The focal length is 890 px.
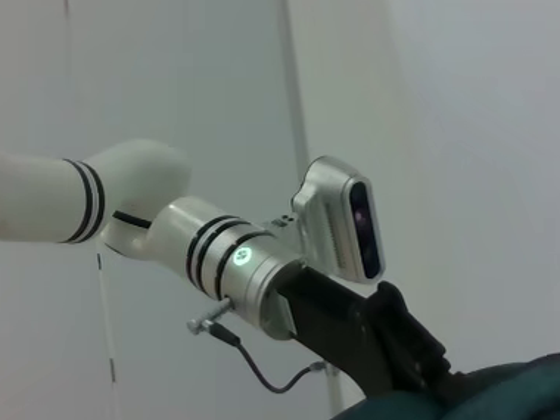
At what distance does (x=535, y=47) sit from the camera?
0.854 metres

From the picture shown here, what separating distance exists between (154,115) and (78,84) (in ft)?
0.440

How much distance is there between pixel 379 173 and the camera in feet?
3.965

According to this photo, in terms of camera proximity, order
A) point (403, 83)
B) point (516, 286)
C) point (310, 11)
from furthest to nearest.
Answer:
point (310, 11)
point (403, 83)
point (516, 286)

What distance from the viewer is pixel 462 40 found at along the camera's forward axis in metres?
0.967

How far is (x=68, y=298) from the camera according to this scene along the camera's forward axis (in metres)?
1.432

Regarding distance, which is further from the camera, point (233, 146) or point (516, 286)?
point (233, 146)

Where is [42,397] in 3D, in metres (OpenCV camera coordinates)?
(-0.371, 0.292, 1.383)

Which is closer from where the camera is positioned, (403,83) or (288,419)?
(403,83)

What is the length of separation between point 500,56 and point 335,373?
682 mm

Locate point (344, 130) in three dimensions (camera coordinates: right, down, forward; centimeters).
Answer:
(9.4, -11.7, 131.1)

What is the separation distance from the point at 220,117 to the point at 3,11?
398 millimetres

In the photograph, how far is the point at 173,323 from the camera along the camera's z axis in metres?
1.445

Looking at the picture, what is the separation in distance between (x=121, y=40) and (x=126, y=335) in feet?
1.630

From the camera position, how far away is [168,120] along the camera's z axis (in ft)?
4.943

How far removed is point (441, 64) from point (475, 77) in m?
0.070

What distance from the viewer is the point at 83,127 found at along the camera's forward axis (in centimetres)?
149.1

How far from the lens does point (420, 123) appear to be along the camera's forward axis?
3.513ft

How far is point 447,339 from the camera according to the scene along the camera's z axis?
1050 mm

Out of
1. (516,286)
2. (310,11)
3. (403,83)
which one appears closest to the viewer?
(516,286)

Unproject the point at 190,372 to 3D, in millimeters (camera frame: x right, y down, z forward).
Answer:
(-144, 262, 1428)

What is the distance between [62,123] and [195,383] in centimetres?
48.4

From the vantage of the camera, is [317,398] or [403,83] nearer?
[403,83]
